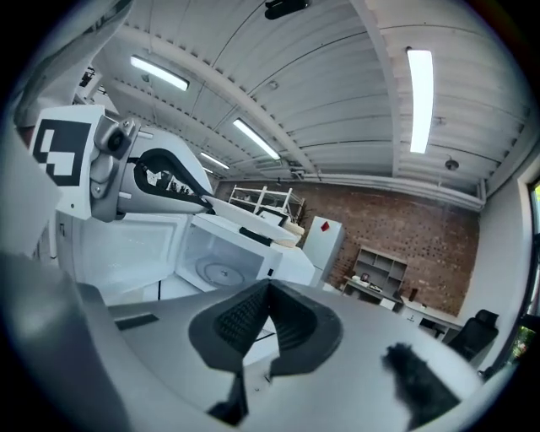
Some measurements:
measured distance the open microwave at (220, 268) to point (380, 297) (meters):
2.44
viewer distance to point (277, 170) (meters):
3.64
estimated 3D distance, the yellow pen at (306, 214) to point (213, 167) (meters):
Not found
point (261, 113) depth (from camera) (meters):
1.88
